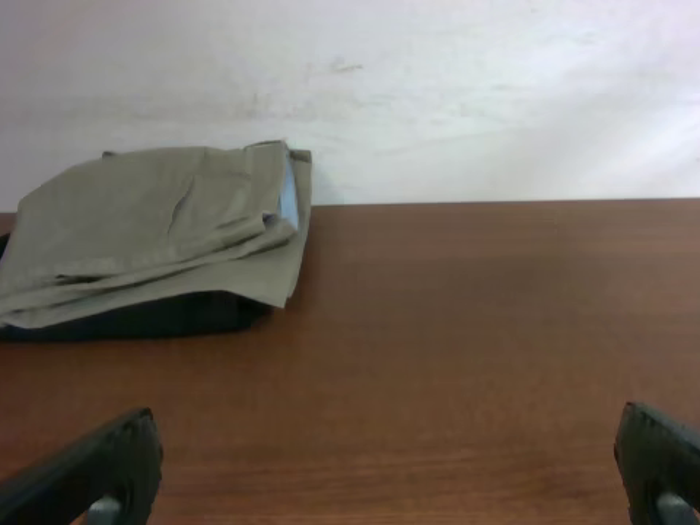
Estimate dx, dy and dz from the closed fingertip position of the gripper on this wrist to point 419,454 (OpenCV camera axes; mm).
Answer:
(36, 85, 195)

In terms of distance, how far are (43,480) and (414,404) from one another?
0.915 feet

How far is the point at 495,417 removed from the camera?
12.12 inches

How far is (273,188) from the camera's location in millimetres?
484

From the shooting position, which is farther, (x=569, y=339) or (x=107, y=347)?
(x=107, y=347)

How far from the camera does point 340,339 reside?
1.291 feet

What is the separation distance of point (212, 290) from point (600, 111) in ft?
1.59

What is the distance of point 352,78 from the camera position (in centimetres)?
54.6

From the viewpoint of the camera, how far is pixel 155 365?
1.259ft

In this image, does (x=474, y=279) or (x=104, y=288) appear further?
(x=474, y=279)

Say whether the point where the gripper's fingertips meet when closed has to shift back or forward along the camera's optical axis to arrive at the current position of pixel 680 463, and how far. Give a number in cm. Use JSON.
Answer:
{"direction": "back", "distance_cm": 2.5}

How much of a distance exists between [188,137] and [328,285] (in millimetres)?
282

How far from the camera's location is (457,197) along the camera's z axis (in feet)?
2.01

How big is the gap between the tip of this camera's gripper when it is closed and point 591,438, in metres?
0.25

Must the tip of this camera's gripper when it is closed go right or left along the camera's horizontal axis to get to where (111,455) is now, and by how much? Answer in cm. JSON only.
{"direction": "left", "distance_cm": 4.8}

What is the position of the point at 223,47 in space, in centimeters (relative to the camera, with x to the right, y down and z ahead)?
(-13.9, -24.0, 54.2)

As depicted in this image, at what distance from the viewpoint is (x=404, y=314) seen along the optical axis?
416 millimetres

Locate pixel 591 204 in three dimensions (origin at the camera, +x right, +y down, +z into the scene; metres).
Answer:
(0.313, -0.074, 0.585)

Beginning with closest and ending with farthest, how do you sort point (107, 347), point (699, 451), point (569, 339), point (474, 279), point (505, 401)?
1. point (699, 451)
2. point (505, 401)
3. point (569, 339)
4. point (107, 347)
5. point (474, 279)

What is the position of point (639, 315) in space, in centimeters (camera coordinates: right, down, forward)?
(25.2, 4.6, 38.8)

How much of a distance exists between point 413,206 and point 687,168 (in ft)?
1.18

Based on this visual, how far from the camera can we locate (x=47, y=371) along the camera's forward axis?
0.39 meters

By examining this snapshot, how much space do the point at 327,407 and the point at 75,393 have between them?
0.19 m

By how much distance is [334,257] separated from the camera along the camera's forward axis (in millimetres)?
512

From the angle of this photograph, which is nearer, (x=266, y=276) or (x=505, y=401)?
(x=505, y=401)

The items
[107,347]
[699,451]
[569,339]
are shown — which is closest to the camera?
[699,451]

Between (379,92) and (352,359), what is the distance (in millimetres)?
330
